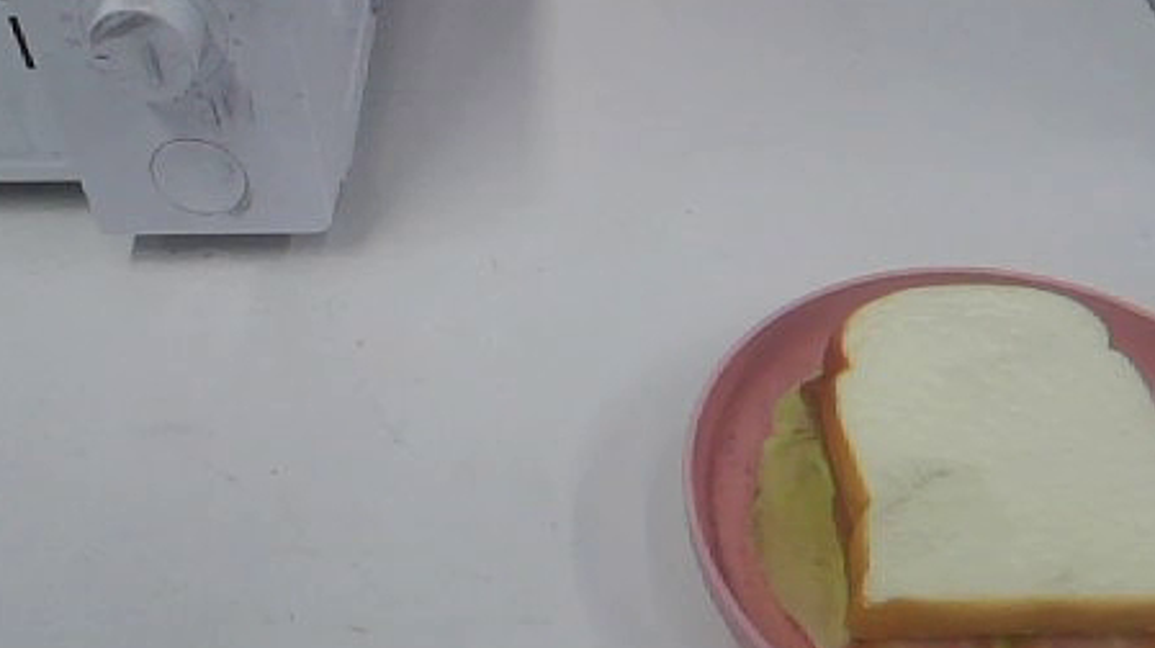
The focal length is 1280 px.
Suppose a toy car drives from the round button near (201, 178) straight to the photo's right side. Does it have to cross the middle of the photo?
yes
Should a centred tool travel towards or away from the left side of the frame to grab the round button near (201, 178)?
towards
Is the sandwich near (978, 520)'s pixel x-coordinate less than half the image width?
no
